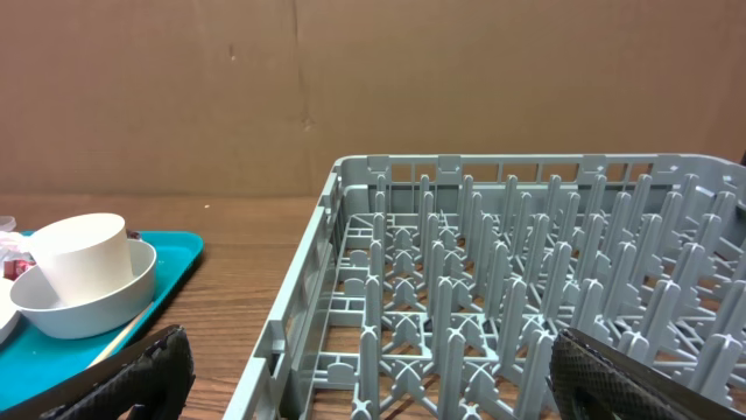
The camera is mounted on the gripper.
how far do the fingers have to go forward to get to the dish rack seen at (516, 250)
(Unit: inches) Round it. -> 12 inches
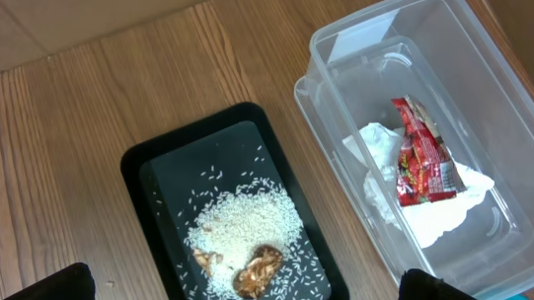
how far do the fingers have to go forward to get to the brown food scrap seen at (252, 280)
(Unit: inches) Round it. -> 8 inches
